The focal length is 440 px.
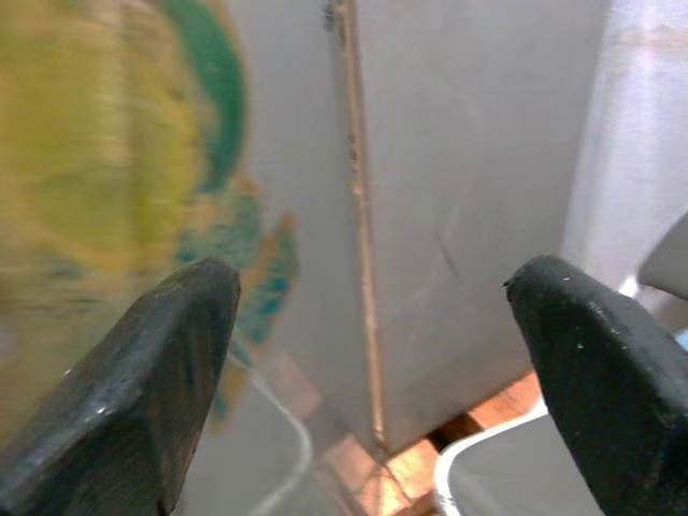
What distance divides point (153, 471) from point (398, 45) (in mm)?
483

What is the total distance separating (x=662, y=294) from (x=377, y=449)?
0.521 m

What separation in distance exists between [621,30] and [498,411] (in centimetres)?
70.1

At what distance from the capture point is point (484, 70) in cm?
53.0

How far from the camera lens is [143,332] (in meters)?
0.066

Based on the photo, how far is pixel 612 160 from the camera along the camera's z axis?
0.701 m

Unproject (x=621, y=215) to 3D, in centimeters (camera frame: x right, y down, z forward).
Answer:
(46.2, -6.4, 71.6)

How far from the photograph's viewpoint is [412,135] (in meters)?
0.523

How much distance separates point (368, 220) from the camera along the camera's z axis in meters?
0.549

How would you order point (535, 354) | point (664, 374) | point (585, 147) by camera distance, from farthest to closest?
point (585, 147), point (535, 354), point (664, 374)

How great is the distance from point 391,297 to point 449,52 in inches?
12.70

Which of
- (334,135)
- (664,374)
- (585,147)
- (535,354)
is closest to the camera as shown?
(664,374)

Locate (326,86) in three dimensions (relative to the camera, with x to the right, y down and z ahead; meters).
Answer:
(-0.018, -0.174, 0.451)

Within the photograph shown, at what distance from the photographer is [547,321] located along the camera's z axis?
86mm

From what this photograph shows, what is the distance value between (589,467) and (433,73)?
494mm

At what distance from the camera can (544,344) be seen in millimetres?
88

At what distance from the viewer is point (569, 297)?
79 mm

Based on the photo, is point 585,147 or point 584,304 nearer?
point 584,304

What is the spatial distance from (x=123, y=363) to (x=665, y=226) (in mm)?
796

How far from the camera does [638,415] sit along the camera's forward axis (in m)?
0.063

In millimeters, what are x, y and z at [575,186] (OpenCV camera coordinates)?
(388, -113, 723)

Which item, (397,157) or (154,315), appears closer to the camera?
(154,315)

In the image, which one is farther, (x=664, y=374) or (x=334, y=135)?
(x=334, y=135)
